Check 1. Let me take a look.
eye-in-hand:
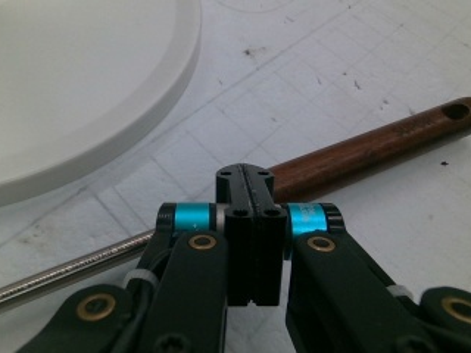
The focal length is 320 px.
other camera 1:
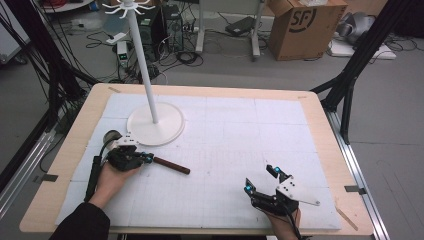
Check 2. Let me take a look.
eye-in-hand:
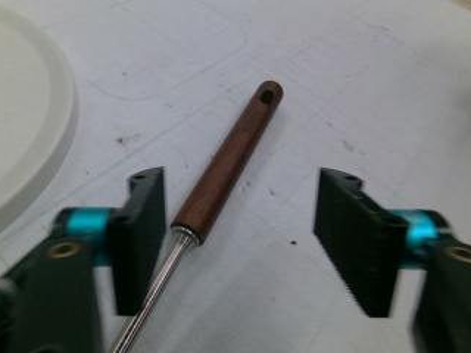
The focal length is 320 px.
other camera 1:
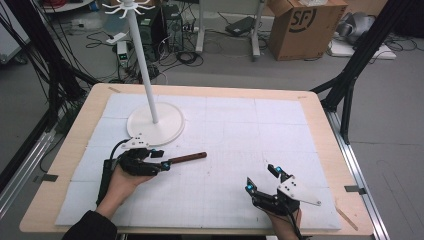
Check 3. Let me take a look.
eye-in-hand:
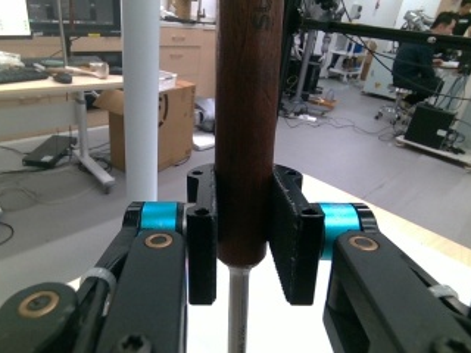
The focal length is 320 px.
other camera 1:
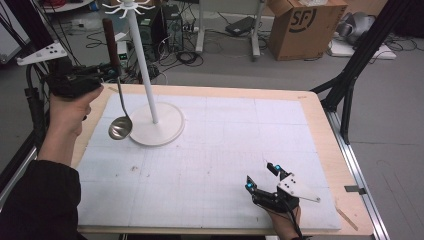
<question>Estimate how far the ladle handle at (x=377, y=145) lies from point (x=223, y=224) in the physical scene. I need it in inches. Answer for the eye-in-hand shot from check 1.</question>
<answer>About 3.5 inches.</answer>
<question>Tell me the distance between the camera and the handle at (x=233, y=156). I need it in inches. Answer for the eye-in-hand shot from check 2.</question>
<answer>Its depth is about 6.8 inches.</answer>
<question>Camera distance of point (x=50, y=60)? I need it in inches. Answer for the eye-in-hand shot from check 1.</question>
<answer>Looks like 5.1 inches.</answer>
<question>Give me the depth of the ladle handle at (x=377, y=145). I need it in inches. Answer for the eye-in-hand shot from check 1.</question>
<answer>5.4 inches or so.</answer>
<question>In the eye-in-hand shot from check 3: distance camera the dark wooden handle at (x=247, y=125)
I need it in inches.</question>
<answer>Depth: 3.6 inches.</answer>
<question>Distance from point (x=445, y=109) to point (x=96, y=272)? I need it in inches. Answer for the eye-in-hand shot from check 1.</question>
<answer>Around 6.4 inches.</answer>
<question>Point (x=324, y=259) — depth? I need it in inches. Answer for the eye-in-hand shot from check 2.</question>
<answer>Estimated at 6.5 inches.</answer>
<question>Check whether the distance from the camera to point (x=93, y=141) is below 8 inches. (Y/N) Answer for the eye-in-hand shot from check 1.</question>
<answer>Y</answer>
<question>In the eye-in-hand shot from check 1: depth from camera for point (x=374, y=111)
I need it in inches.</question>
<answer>Its depth is about 6.5 inches.</answer>
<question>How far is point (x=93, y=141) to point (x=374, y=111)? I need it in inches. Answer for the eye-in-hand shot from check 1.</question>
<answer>Best guess: 5.3 inches.</answer>
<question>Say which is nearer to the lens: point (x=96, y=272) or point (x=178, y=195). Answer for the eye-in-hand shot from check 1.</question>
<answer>Should be point (x=96, y=272).</answer>
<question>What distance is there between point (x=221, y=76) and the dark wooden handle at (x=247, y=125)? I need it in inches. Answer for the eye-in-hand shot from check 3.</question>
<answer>Roughly 0.6 inches.</answer>
